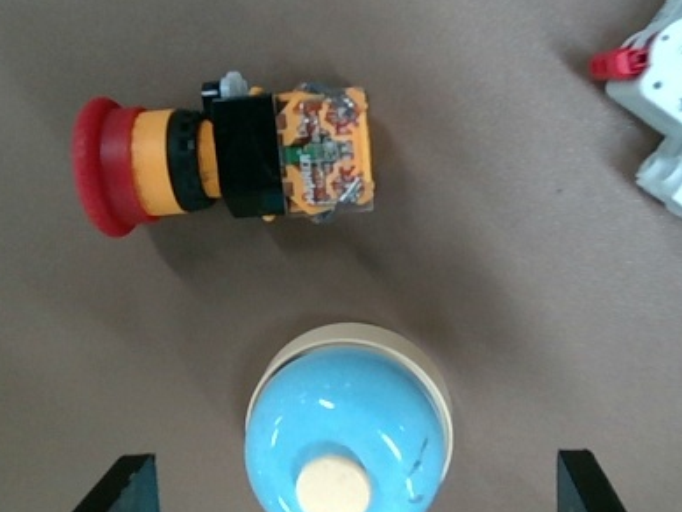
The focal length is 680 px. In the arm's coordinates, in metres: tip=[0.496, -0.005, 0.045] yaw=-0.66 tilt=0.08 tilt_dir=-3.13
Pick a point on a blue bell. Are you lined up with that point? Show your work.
Blue bell: pixel (348, 437)
Spot straight below the gripper: (364, 430)
Offset right in the picture ≈ -0.005 m
Offset up in the picture ≈ -0.002 m
Picture right, in the arm's axes = (cos(yaw), sin(yaw)) = (cos(-0.66), sin(-0.66)) = (0.790, -0.613)
Picture up, in the arm's axes = (-sin(yaw), cos(yaw)) = (0.613, 0.790)
Move = offset right · picture right + offset up · picture up = -0.005 · (0.790, -0.613) + (-0.002) · (0.613, 0.790) = (-0.005, 0.001) m
New position = tip + move = (0.496, -0.005) + (-0.005, 0.001) = (0.491, -0.004) m
Length of the move = √((-0.005)² + 0.001²) = 0.005 m
Lined up (within 0.02 m)? 0.005 < 0.02, so yes
